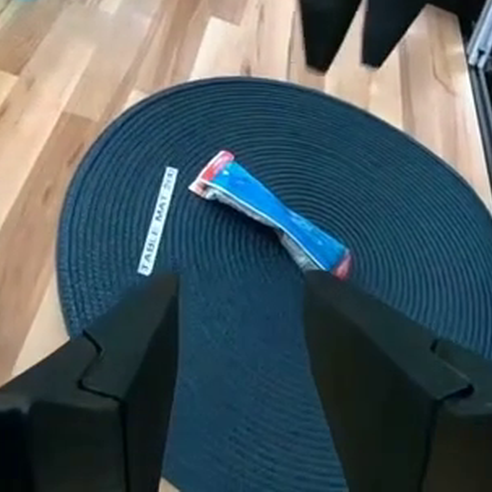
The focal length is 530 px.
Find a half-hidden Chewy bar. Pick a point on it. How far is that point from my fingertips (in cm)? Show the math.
Where the fingertips would meet: pixel (251, 296), depth: about 11.0 cm
Half-hidden Chewy bar: pixel (223, 184), depth: about 39.7 cm
Ahead = object depth - fingertip depth = 39.7 - 11.0 = 28.7 cm
Right of the fingertips: about 0.5 cm
Down from the fingertips: about -3.4 cm
Distance = sqrt(ahead^2 + right^2 + down^2) = sqrt(28.7^2 + 0.5^2 + (-3.4)^2) = 28.9 cm
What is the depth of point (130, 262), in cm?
36.0
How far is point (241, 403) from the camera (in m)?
0.33
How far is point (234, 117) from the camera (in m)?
0.47
